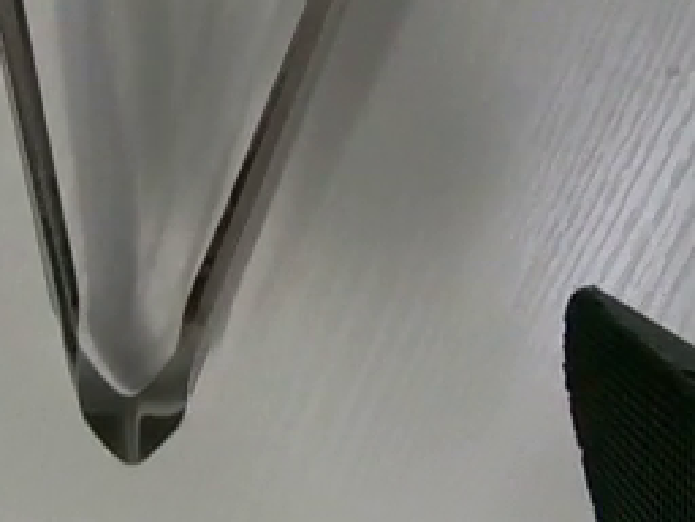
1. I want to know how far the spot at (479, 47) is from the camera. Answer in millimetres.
203 mm
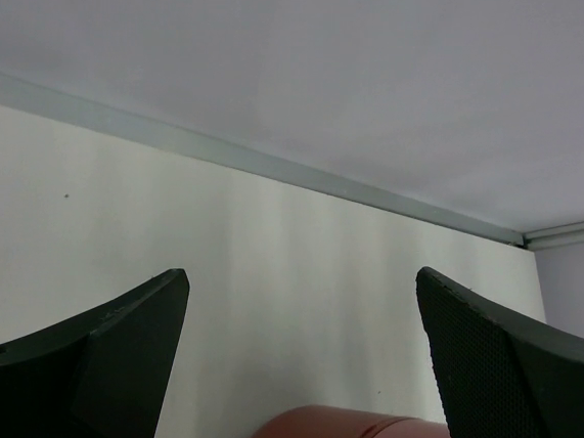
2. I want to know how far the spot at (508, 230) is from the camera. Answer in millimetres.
639 mm
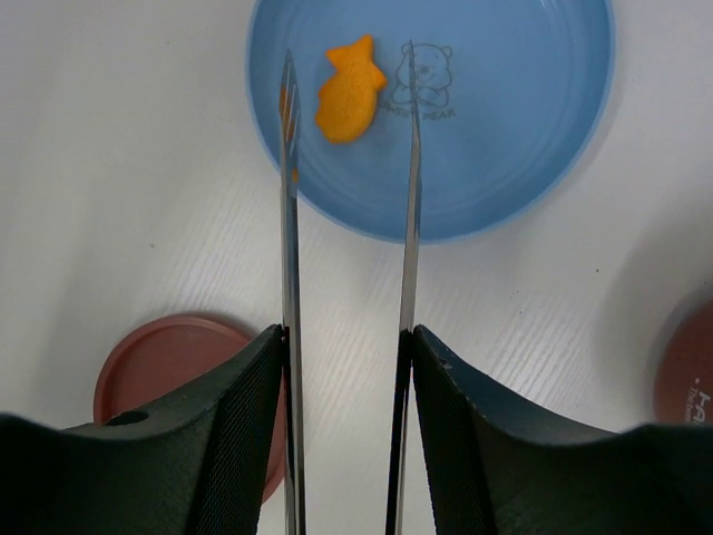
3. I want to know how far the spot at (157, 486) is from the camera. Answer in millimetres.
54 mm
